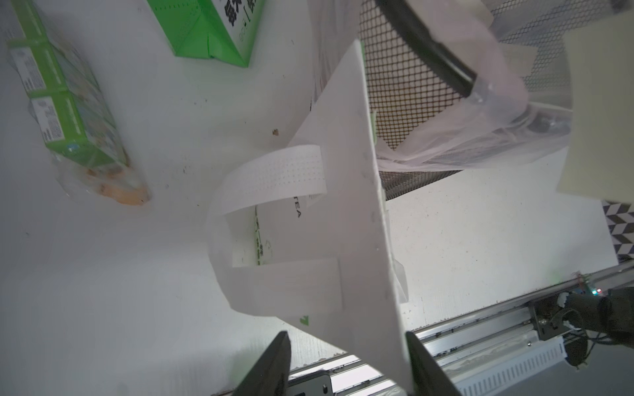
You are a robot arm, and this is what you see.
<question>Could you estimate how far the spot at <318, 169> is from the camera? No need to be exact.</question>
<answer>10 cm</answer>
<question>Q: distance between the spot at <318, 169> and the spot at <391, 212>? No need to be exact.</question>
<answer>30 cm</answer>
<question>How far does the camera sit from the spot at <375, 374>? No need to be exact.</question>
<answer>34 cm</answer>
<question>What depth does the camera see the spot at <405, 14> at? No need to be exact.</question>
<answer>10 cm</answer>
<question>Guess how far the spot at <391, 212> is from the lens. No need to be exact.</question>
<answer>39 cm</answer>
